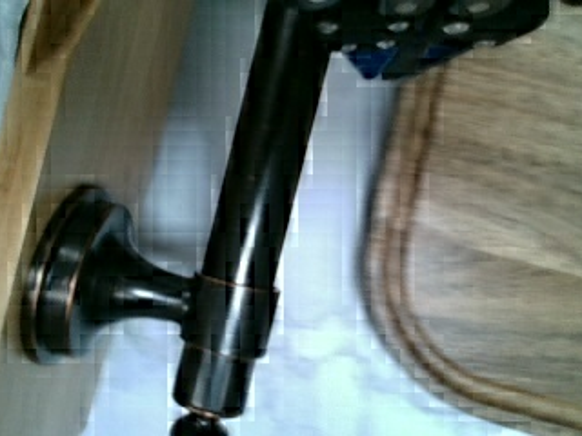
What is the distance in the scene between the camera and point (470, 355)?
0.227 m

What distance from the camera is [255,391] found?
24.1 cm

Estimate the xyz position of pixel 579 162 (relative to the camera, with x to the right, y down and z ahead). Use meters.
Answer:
(0.114, -0.022, 0.226)

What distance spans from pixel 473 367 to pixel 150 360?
0.134 m

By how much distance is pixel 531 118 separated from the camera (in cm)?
22.6

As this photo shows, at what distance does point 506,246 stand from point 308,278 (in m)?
0.081

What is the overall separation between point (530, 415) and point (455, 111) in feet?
0.405

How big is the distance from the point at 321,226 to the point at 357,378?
66mm

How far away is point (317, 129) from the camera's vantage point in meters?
0.244

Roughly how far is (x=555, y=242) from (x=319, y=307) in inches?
3.85

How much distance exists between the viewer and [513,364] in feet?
0.742

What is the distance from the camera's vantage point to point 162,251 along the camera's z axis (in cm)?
24.3

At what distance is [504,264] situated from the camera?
0.226 m

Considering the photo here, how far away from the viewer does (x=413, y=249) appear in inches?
8.93

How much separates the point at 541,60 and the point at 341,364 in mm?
148

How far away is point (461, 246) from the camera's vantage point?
0.743 feet

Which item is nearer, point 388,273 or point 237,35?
point 388,273

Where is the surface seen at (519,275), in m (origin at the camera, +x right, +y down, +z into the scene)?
(0.090, 0.023, 0.226)

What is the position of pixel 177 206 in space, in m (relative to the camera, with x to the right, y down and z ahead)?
(-0.050, -0.005, 0.244)

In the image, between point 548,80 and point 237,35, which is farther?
point 237,35
